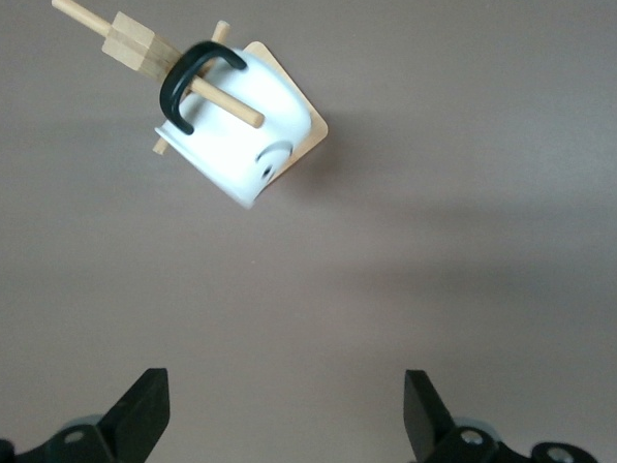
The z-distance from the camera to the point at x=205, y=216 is 23.3 inches.
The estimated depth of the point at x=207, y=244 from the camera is 23.5 inches.
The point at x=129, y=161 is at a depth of 23.3 inches.
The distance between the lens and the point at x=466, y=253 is 22.4 inches.
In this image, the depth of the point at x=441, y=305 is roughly 22.8 inches.
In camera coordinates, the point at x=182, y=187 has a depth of 23.2 inches.
